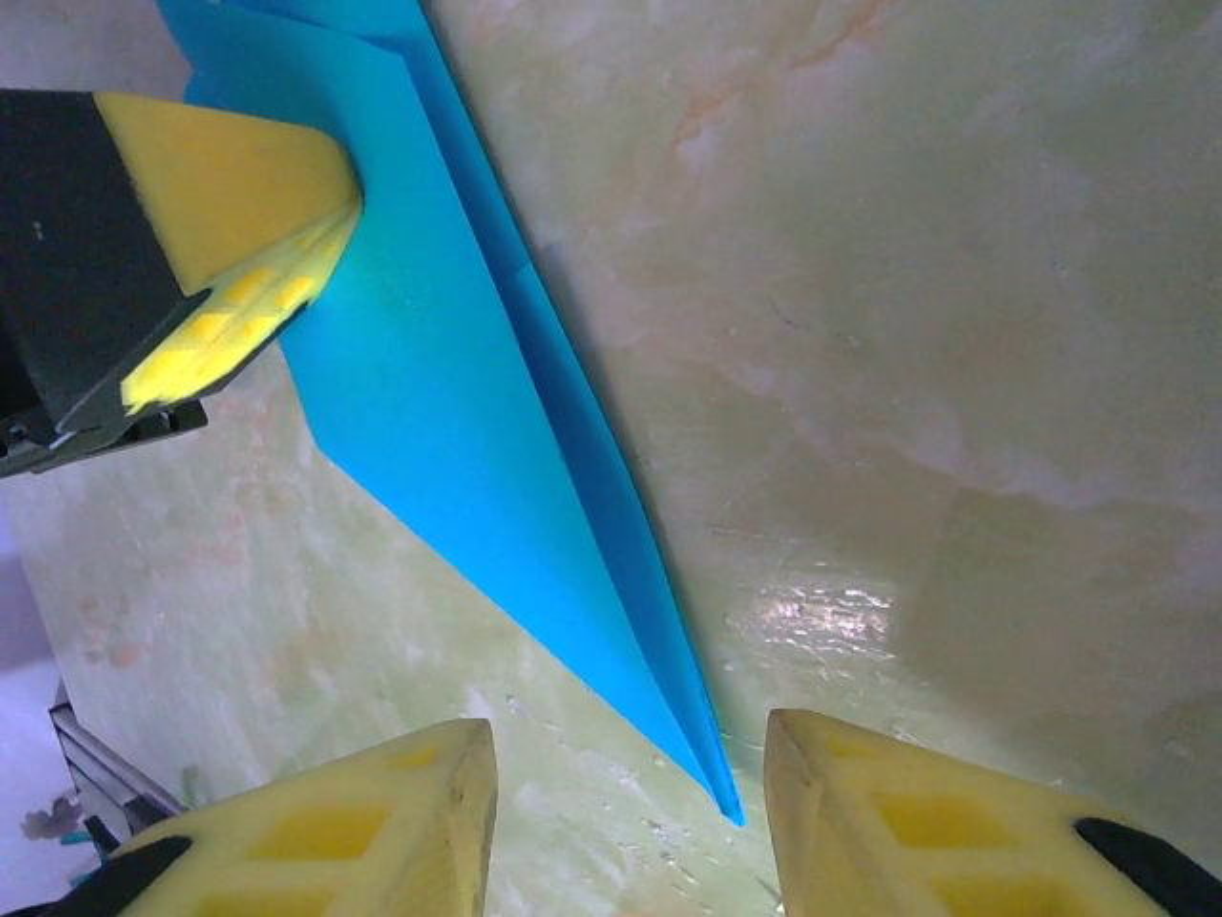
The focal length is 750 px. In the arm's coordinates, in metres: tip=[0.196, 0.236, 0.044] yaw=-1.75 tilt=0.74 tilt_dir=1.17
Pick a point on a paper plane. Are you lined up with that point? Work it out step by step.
Paper plane: at (478, 421)
Going straight down, the gripper lands at: (767, 645)
Offset right in the picture: about -0.063 m
Offset up in the picture: about 0.028 m
Picture right, in the arm's axes = (cos(yaw), sin(yaw)) = (cos(-1.75), sin(-1.75)) = (-0.178, -0.984)
Picture up, in the arm's axes = (-sin(yaw), cos(yaw)) = (0.984, -0.178)
Move = offset right * picture right + offset up * picture up = -0.063 * (-0.178, -0.984) + 0.028 * (0.984, -0.178) = (0.039, 0.057) m
Target = tip + move = (0.196, 0.236) + (0.039, 0.057) = (0.235, 0.293) m
Length of the move = sqrt(0.039^2 + 0.057^2) = 0.069 m
Lined up (within 0.02 m)? 0.069 >= 0.02, so no
